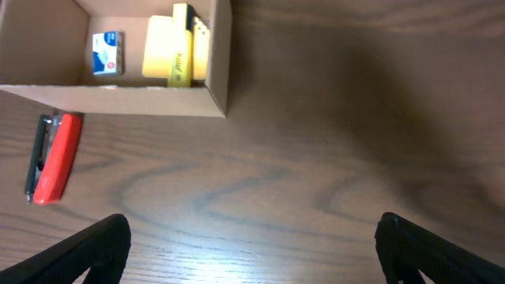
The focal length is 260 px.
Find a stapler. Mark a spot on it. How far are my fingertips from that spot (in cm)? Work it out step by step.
Where the fingertips would meet: at (249, 235), depth ≈ 9.5 cm
Stapler: at (58, 129), depth ≈ 28.7 cm
Ahead = object depth − fingertip depth = 28.7 − 9.5 = 19.2 cm
Right of the fingertips ≈ -21.6 cm
Down from the fingertips ≈ -4.7 cm
Total distance = √(ahead² + right² + down²) = √(19.2² + (-21.6)² + (-4.7)²) = 29.3 cm
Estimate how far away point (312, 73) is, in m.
0.31
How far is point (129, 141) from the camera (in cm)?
30.3
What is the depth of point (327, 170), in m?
0.29
